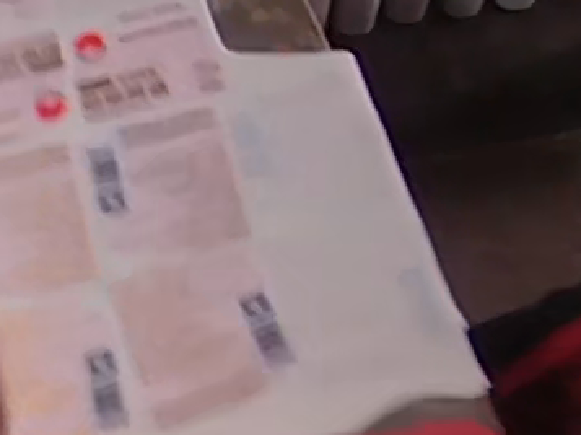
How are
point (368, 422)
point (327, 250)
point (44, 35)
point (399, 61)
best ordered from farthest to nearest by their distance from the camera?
1. point (399, 61)
2. point (44, 35)
3. point (327, 250)
4. point (368, 422)

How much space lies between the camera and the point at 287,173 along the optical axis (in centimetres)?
44.7

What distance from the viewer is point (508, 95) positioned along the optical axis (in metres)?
1.095

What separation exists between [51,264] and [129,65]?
0.115m

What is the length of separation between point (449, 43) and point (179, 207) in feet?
2.460

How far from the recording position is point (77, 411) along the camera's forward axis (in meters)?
0.395

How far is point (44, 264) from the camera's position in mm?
427

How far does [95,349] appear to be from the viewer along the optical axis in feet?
1.341

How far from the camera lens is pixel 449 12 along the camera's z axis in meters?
1.124

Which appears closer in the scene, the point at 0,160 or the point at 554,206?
the point at 0,160

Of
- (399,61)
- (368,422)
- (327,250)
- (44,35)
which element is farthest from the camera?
(399,61)

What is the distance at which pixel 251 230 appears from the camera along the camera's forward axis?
436mm

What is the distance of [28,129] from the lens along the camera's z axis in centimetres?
45.8

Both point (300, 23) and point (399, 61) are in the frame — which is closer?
point (300, 23)

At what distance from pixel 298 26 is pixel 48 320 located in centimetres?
20.0

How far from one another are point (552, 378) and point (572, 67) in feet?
2.396

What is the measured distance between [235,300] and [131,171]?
3.38 inches

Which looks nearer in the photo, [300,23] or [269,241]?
[269,241]

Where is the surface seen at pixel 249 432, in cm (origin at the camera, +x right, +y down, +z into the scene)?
(-1.7, 9.1, 38.4)

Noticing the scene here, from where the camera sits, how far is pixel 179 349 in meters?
0.408

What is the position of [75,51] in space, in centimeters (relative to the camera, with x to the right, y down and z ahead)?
(-11.3, -8.7, 48.1)

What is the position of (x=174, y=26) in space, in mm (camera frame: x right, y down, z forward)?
(-61, -101, 487)

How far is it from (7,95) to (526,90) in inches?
30.67
